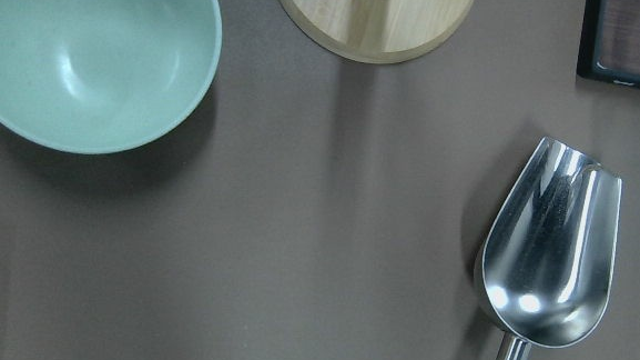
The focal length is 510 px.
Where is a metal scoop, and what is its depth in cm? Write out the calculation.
Location: (550, 255)
Edges: (482, 305), (598, 323)
Apparent span = √((598 − 482)² + (323 − 305)²) = 117 px
Physical span ≈ 8.1 cm
Depth = focal length × physical span ÷ apparent span = 510 × 8.1 ÷ 117 = 35.3 cm
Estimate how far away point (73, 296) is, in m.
0.32
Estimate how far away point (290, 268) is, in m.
0.35
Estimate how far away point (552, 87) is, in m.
0.38
